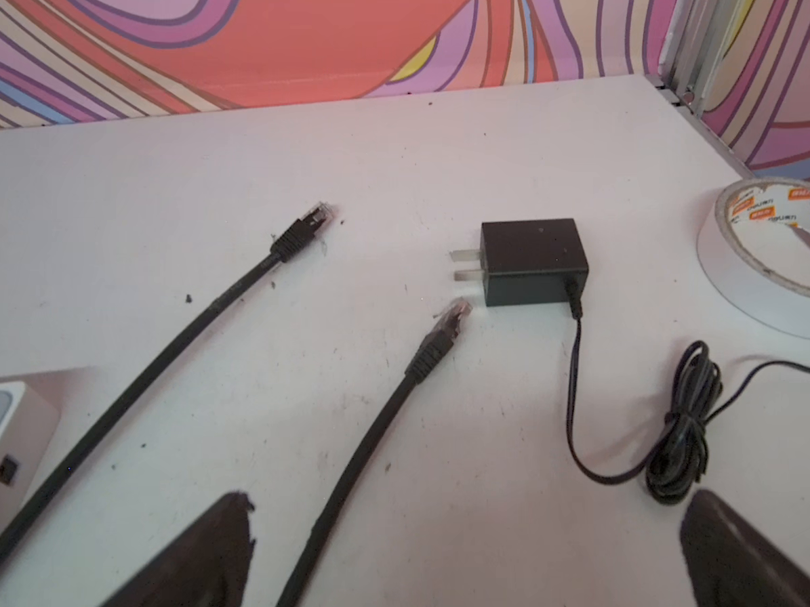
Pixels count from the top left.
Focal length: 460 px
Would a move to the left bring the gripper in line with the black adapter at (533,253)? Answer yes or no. no
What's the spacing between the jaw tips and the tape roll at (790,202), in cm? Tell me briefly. It's 26.4 cm.
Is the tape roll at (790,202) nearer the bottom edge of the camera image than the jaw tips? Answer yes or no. No.
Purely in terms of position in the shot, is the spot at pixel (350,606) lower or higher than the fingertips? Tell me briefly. The spot at pixel (350,606) is lower in the shot.
